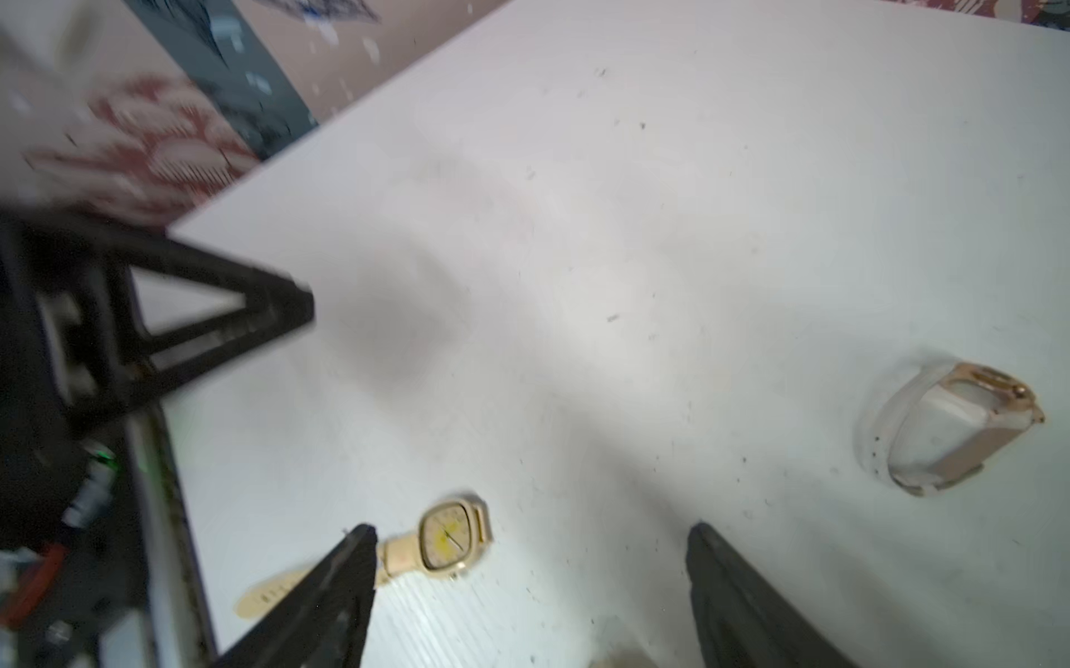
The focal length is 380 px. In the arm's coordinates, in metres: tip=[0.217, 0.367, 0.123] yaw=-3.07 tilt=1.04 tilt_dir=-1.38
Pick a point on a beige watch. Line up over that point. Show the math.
Beige watch: pixel (447, 544)
Spot straight below the gripper: (577, 566)
Gap right in the picture ≈ -0.068 m
Gap up in the picture ≈ 0.009 m
Picture right, in the arm's axes = (cos(yaw), sin(yaw)) = (cos(-3.07), sin(-3.07)) = (-0.997, -0.072)
Picture up, in the arm's axes = (-sin(yaw), cos(yaw)) = (0.072, -0.997)
Move = gap right · picture right + gap up · picture up = -0.068 · (-0.997, -0.072) + 0.009 · (0.072, -0.997) = (0.068, -0.004) m
Goal = tip + move = (0.217, 0.367) + (0.068, -0.004) = (0.285, 0.363) m
Length of the move = √(0.068² + (-0.004)²) = 0.068 m
Lined up before moving (within 0.02 m)? 0.068 ≥ 0.02, so no
